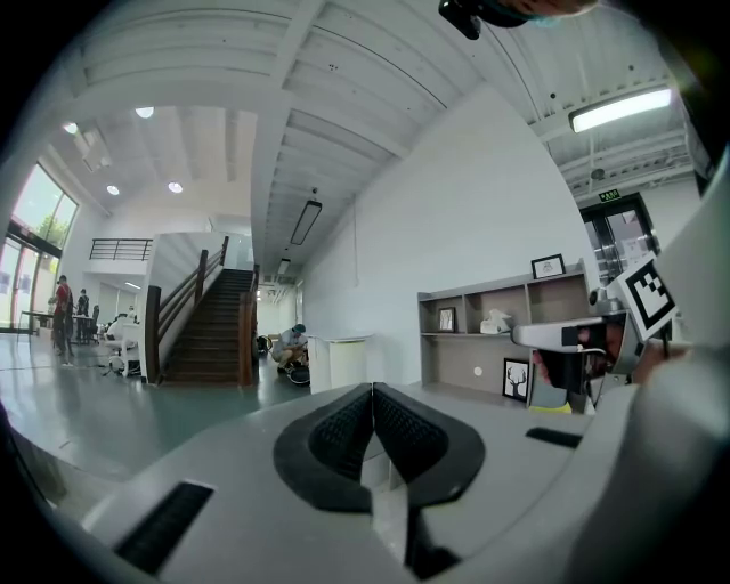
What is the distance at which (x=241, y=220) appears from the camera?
371.7cm

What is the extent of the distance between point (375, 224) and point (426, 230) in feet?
2.408

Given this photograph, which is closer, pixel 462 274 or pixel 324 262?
pixel 462 274

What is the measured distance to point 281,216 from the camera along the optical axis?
254.1cm

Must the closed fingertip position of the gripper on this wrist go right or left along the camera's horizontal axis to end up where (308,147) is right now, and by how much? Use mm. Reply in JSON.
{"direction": "left", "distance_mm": 628}

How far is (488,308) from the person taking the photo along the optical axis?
81.9 cm

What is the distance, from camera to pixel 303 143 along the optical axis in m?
1.348

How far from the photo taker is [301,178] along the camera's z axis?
183.4 cm

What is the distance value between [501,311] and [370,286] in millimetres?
1264

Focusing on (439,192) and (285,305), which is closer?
(439,192)

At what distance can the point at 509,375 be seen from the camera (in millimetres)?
667

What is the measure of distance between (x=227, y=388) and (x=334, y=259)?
2454mm

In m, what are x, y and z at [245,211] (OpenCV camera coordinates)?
(-2.913, -1.987, 3.355)

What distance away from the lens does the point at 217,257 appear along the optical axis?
163.69 inches

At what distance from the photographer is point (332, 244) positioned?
2862 mm

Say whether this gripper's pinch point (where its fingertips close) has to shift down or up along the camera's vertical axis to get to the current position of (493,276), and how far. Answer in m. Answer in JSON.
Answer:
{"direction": "up", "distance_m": 0.152}

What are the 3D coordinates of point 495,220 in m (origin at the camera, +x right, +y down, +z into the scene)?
(0.711, -0.416, 0.790)

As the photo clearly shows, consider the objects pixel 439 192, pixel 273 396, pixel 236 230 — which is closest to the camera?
pixel 439 192

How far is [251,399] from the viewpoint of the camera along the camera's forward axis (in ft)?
5.218

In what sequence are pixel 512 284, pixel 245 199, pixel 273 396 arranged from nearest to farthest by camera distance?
pixel 512 284, pixel 273 396, pixel 245 199

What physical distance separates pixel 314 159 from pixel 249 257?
4.542m

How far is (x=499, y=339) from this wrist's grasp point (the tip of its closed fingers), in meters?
0.947

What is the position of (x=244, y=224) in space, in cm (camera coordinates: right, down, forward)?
(-334.3, -191.9, 388.0)

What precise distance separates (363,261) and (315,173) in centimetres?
124.3

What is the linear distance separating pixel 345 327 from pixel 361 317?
1.417ft

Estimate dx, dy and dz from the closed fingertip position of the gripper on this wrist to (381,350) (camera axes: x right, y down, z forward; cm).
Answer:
(11.8, 47.9, 147.6)
